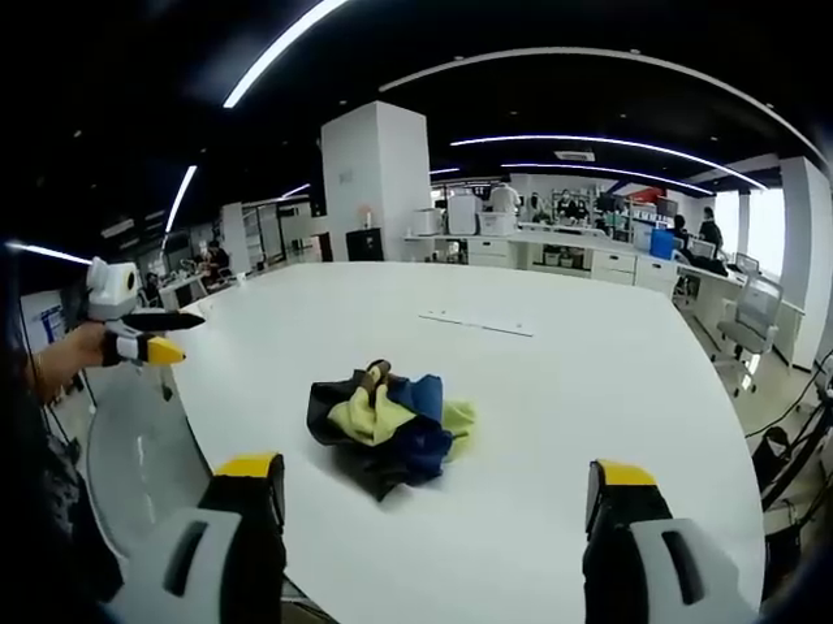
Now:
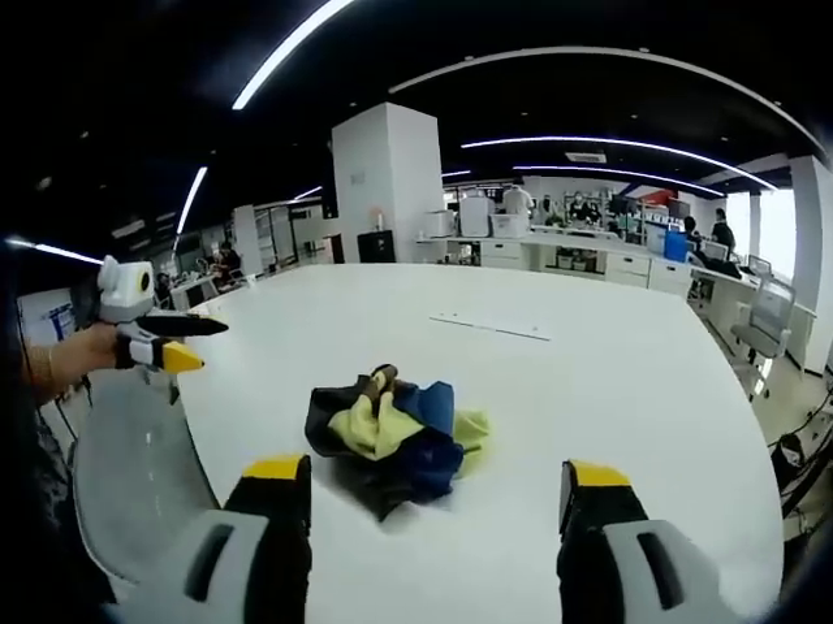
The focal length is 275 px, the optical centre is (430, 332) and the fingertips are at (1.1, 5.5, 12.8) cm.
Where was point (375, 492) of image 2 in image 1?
[373, 474]
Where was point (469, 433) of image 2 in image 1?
[457, 421]
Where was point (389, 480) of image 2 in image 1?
[387, 463]
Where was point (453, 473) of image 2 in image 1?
[443, 457]
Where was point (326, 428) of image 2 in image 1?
[325, 419]
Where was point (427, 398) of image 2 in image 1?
[418, 389]
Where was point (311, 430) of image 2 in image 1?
[313, 421]
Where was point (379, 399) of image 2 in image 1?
[375, 391]
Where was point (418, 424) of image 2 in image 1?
[411, 413]
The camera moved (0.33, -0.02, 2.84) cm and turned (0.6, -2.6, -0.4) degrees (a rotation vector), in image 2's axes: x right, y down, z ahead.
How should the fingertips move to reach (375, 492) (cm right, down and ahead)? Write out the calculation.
In image 1: (373, 474)
Lens distortion: too large to triangulate
Depth ≈ 22.3 cm
Right of the camera ≈ -5.1 cm
Down from the camera ≈ 15.0 cm
From the fingertips = (right, down, depth) - fingertips = (-5.1, 15.0, 22.3) - (1.1, 5.5, 12.8) = (-6.2, 9.5, 9.5) cm
Would closing now pinch that exact spot? no
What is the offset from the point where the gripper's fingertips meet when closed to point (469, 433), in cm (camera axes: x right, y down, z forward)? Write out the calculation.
In image 1: (457, 421)
Lens distortion: small
With the camera's turn undone = (457, 421) rotated by (-0.6, 2.6, 0.4) degrees = (469, 425)
Parallax in y = 425 - 433 = -8 px, too small to triangulate
Depth ≈ 29.0 cm
Right of the camera ≈ 4.4 cm
Down from the camera ≈ 11.3 cm
From the fingertips = (right, down, depth) - fingertips = (4.4, 11.3, 29.0) - (1.1, 5.5, 12.8) = (3.3, 5.8, 16.2) cm
Would closing now pinch that exact spot? no
